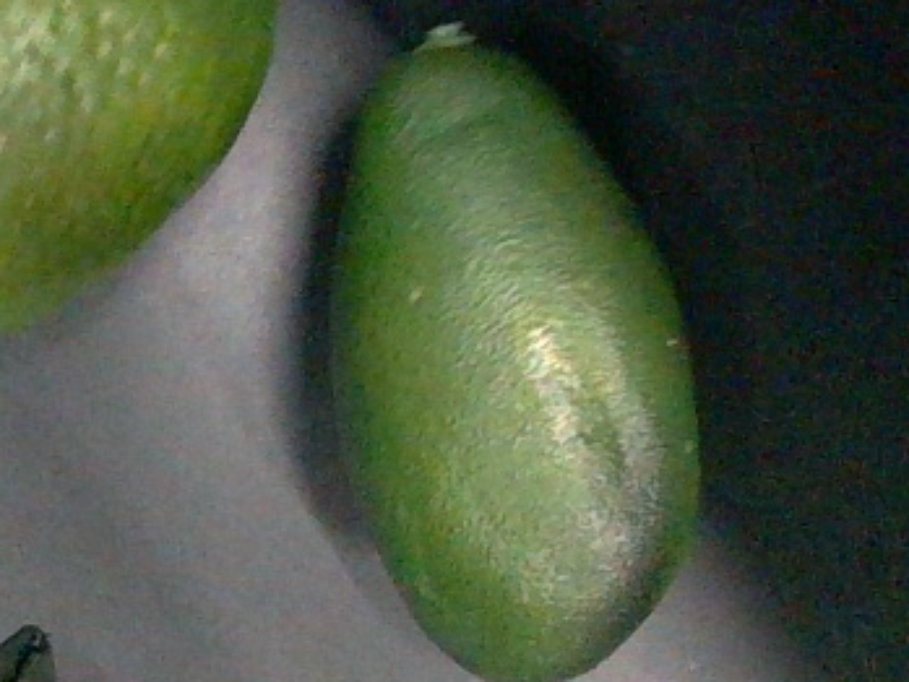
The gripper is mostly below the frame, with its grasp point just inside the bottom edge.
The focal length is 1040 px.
From the end effector fingertips to the green oval avocado located at (x=511, y=363) it is 5 cm.
